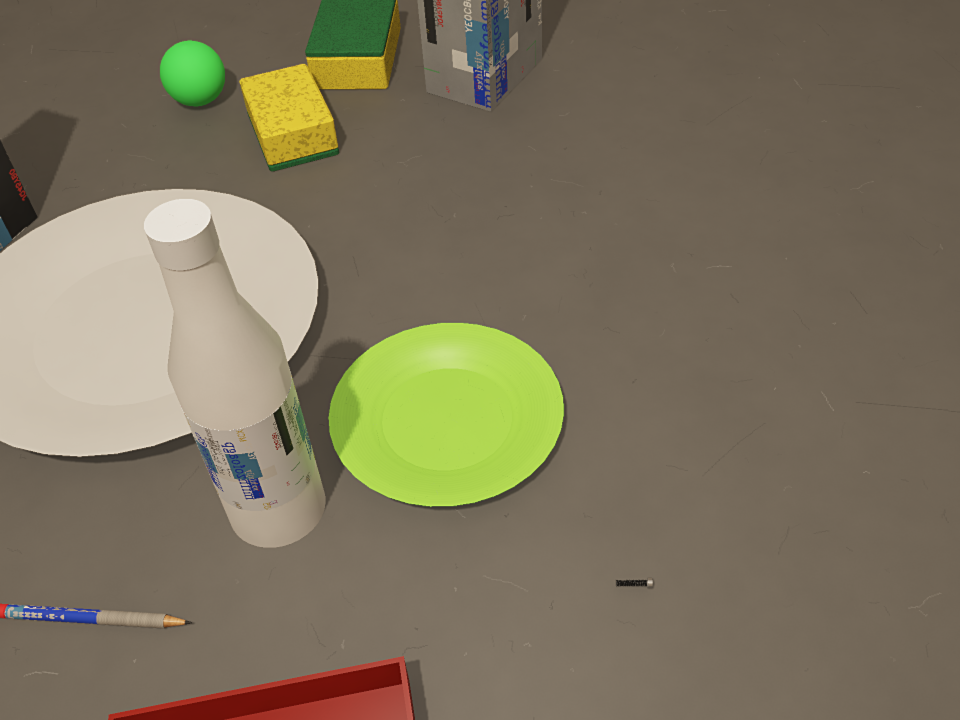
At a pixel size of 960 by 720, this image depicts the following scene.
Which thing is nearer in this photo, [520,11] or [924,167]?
[924,167]

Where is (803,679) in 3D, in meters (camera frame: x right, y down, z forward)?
(0.172, 0.170, 0.539)

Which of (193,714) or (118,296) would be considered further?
(118,296)

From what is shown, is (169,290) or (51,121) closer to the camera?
(169,290)

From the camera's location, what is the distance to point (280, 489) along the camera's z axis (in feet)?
1.871

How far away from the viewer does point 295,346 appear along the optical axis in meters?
0.688

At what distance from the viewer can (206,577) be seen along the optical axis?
597 mm

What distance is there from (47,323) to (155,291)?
79 millimetres

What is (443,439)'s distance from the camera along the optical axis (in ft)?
2.138

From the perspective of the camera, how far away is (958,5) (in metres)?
0.980

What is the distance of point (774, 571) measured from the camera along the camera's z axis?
22.92 inches

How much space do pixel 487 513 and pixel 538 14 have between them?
502 mm

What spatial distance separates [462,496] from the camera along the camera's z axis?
0.610m

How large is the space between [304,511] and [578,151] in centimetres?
41.3

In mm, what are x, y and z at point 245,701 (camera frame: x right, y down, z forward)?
(-122, 177, 525)

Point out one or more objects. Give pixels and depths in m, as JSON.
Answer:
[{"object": "sponge", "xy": [289, 117], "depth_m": 0.843}, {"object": "pen", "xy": [89, 616], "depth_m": 0.575}]

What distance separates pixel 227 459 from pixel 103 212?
34.7 centimetres

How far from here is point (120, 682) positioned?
55.5cm
